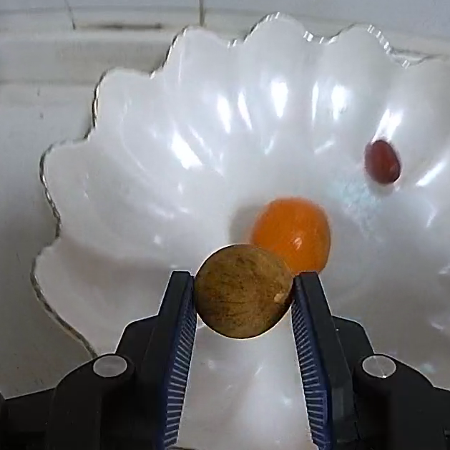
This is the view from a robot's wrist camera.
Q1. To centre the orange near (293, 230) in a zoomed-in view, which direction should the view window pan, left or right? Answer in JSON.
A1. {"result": "right"}

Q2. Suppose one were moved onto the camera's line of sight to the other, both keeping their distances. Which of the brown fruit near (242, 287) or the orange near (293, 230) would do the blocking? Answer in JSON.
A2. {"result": "the brown fruit"}

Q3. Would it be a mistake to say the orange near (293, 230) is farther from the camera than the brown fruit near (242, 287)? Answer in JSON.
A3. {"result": "no"}

